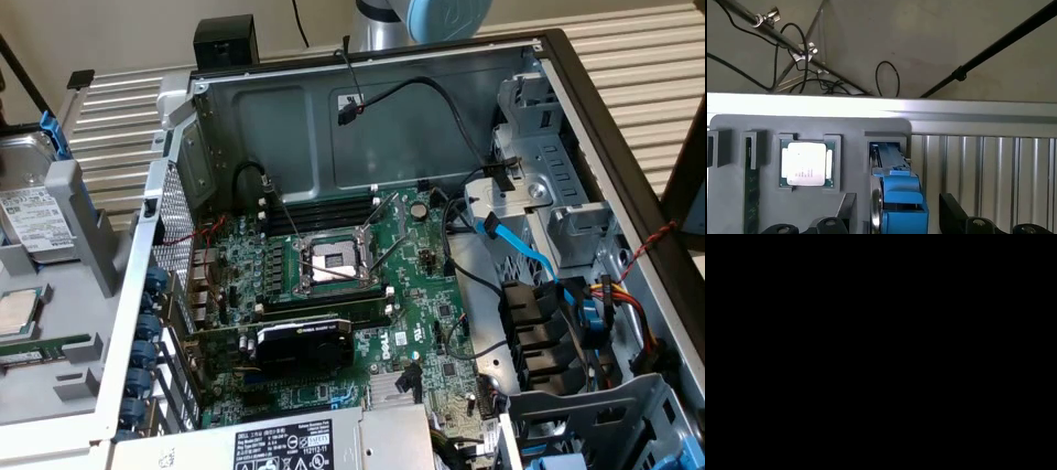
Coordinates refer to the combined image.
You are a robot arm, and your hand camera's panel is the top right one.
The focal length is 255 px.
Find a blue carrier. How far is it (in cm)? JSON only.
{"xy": [901, 213], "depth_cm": 11.1}
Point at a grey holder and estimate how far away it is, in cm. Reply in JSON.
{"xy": [731, 190], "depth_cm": 25.9}
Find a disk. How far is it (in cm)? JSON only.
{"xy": [875, 216], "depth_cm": 12.2}
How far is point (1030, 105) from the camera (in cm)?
27.5
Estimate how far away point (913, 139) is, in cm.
27.2
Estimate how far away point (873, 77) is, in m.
1.100
